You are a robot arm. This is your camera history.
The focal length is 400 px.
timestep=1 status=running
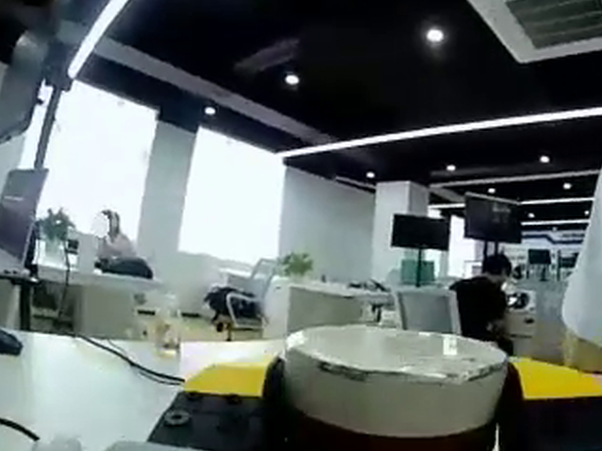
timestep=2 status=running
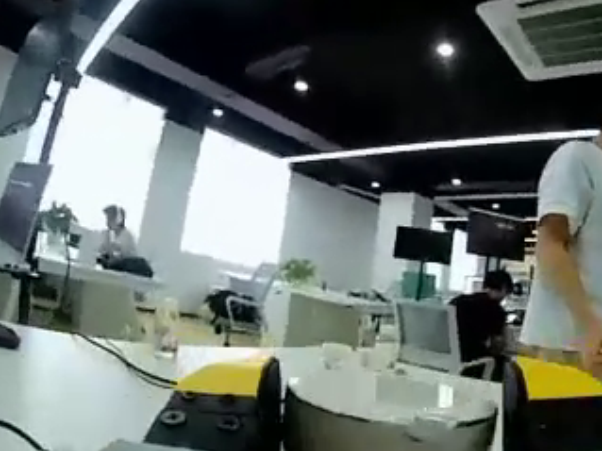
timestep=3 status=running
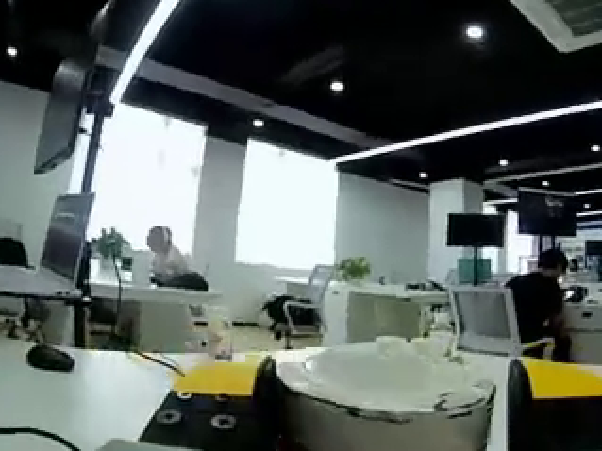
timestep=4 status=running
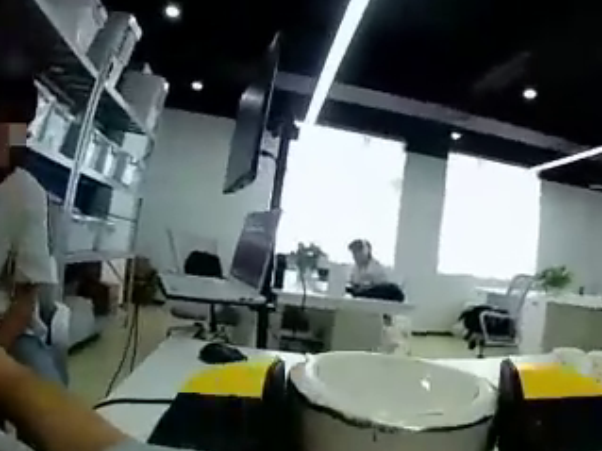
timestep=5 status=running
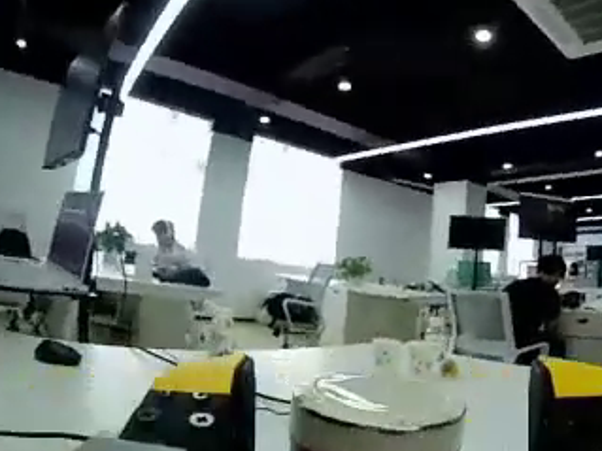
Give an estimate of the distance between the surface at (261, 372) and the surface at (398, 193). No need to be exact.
17ft.
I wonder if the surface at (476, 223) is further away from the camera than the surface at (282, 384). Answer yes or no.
Yes.
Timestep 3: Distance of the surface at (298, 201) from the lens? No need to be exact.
18ft.
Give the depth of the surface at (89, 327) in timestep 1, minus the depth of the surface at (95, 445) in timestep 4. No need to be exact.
7ft.
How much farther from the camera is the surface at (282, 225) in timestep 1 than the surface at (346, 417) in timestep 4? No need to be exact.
18ft.
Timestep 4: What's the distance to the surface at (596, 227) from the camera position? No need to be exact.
15ft.
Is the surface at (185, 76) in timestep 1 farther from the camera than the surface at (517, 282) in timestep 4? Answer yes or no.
Yes.
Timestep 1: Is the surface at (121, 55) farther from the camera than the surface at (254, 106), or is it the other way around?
The surface at (254, 106).
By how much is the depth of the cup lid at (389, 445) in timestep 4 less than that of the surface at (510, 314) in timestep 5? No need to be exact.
6ft.
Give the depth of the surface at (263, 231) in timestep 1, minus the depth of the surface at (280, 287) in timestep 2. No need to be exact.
5ft.
